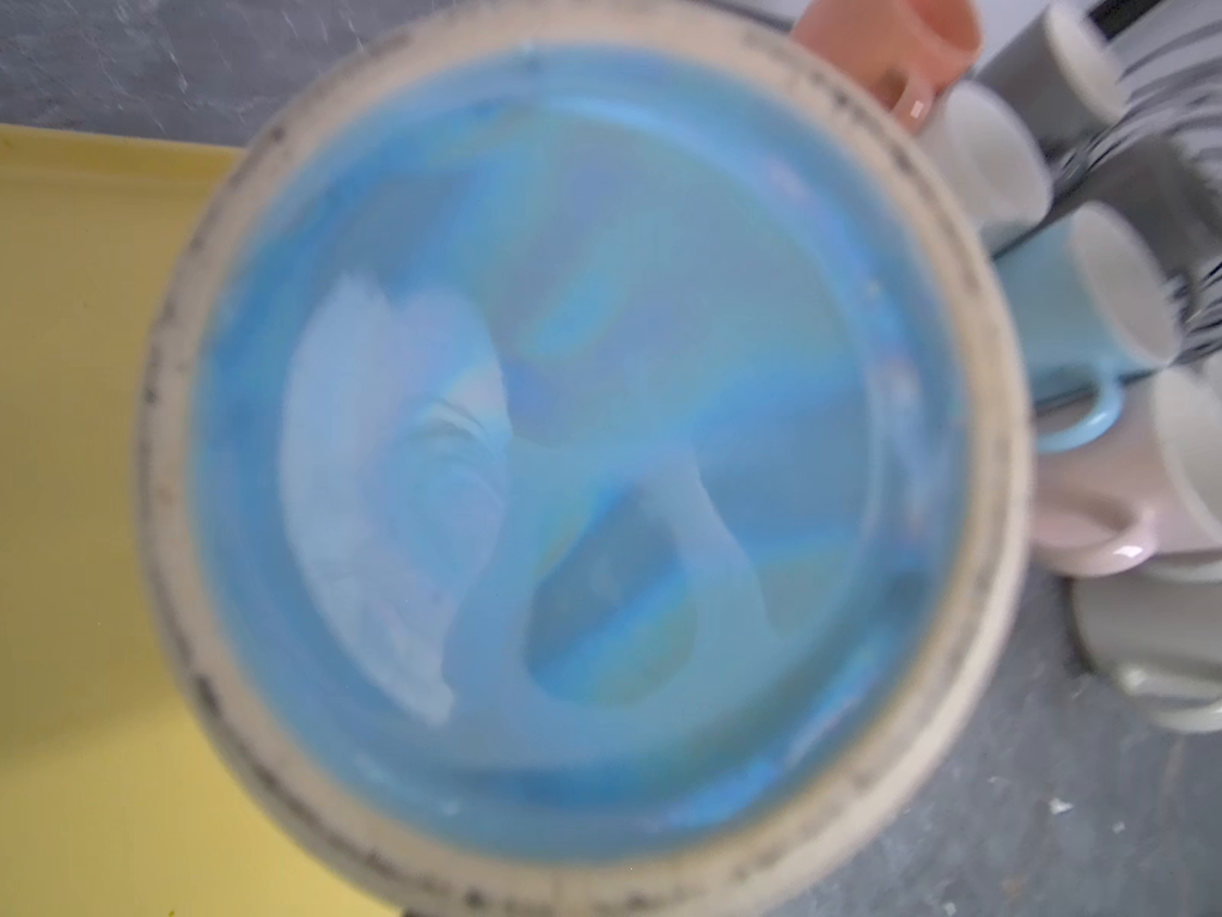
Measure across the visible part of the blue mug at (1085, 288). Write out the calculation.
Real size: about 9.3 cm
Opposite edges: (1069, 216), (1115, 421)
Size in the image = sqrt((1115 - 1069)^2 + (421 - 216)^2) = 210 px
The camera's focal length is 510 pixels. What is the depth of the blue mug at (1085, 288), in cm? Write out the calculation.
Distance from the camera = focal length * real size / size in the image = 510 * 9.3 / 210 = 22.6 cm
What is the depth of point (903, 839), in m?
0.241
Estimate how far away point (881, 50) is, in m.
0.271
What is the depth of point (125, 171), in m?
0.180
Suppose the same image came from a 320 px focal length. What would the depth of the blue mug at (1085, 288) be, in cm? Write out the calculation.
Distance from the camera = focal length * real size / size in the image = 320 * 9.3 / 210 = 14.2 cm
